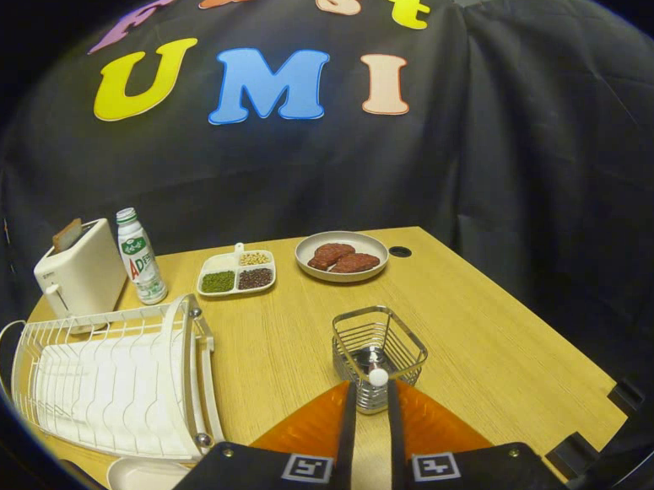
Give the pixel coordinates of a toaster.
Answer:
[79, 277]

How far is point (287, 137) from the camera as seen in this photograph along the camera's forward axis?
79.2cm

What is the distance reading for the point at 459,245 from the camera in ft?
3.276

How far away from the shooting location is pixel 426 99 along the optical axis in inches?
32.86

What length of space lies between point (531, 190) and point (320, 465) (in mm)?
981

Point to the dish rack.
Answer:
(116, 379)

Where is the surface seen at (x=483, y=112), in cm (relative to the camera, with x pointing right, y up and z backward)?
(54.6, 59.9, -80.3)

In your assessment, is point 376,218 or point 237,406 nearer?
point 237,406

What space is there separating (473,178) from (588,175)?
1.453 feet

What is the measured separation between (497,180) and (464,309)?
670 millimetres

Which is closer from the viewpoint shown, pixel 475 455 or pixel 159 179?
pixel 475 455

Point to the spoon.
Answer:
(378, 376)

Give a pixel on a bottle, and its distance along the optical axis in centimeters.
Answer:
[139,255], 39.5 centimeters

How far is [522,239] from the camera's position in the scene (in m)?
0.762

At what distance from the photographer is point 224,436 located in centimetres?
21.2

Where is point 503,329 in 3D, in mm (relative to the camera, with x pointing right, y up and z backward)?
(273, -147, -349)

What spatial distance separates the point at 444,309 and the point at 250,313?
326 mm

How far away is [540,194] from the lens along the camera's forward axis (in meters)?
0.682

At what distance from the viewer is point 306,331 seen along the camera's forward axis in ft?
1.281

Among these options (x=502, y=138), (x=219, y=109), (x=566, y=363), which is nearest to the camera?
(x=566, y=363)

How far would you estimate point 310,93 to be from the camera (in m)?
0.756
